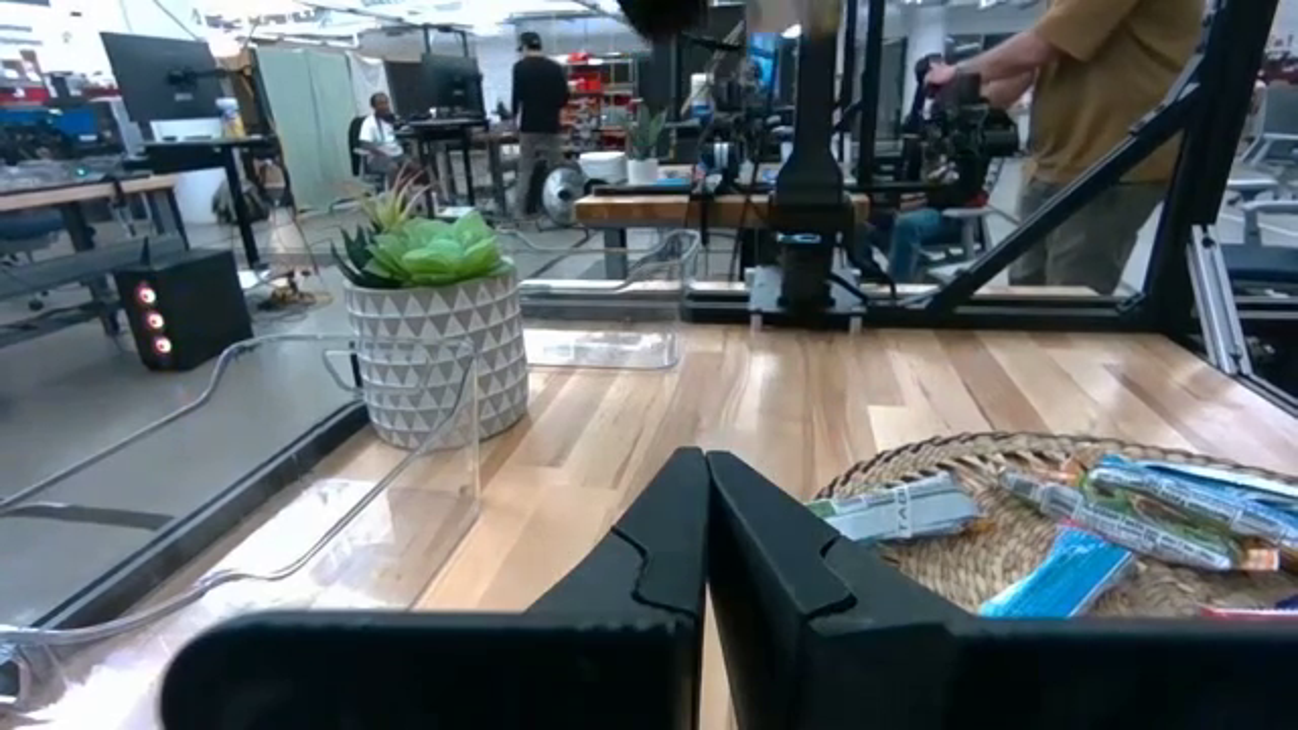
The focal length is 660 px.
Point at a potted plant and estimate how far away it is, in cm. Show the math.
Location: (430, 274)
Edges: (354, 329), (516, 294)
Apparent size = sqrt((516 - 354)^2 + (329 - 294)^2) = 166 px
Real size: about 12.1 cm
Depth = focal length * real size / apparent size = 660 * 12.1 / 166 = 48.1 cm
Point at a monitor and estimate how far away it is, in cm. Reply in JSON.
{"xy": [165, 67], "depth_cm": 372.2}
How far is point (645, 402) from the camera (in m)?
0.575
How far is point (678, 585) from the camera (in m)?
0.063
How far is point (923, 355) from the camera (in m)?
0.651
